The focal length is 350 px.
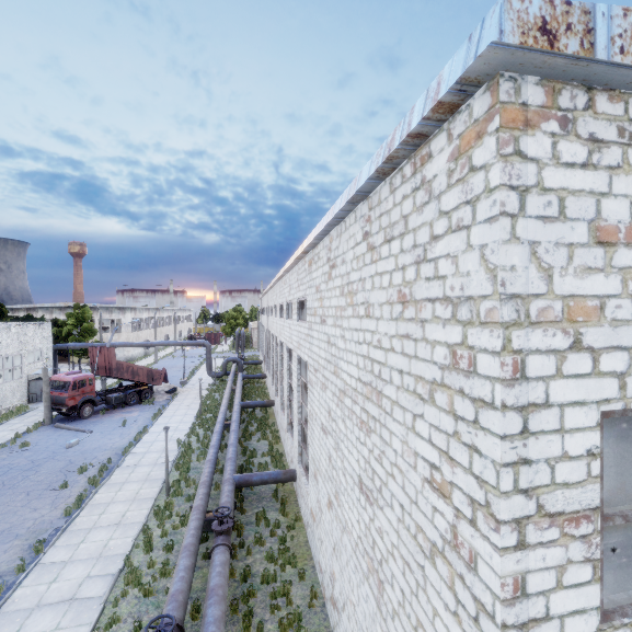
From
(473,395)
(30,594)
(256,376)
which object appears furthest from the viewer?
(256,376)

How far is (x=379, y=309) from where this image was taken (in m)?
5.97

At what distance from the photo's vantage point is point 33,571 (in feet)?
40.5

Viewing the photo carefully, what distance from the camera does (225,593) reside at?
971cm

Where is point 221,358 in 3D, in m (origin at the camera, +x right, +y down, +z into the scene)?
(-17.83, 8.16, 67.10)

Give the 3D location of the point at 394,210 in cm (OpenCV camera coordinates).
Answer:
(121, -160, 530)

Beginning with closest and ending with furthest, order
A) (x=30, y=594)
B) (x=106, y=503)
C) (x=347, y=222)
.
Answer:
(x=347, y=222) < (x=30, y=594) < (x=106, y=503)

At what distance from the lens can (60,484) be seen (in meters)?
17.9

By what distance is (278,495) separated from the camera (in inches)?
669

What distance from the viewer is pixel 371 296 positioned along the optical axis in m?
6.33

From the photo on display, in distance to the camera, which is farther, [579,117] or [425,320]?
[425,320]

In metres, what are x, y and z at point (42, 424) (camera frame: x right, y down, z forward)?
(-21.88, 8.69, 28.55)

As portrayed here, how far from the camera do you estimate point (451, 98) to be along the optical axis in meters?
3.47

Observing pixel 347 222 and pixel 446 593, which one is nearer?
pixel 446 593

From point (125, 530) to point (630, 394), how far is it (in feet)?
57.3

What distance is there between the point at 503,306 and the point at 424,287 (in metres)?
1.39

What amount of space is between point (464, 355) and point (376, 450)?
130 inches

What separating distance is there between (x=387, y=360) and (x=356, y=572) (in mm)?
5084

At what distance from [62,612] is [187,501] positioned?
20.2 feet

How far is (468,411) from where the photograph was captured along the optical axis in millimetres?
3575

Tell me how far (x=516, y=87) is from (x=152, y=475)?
22183mm

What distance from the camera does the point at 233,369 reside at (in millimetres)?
46502

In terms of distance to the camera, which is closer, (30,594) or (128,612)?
(128,612)
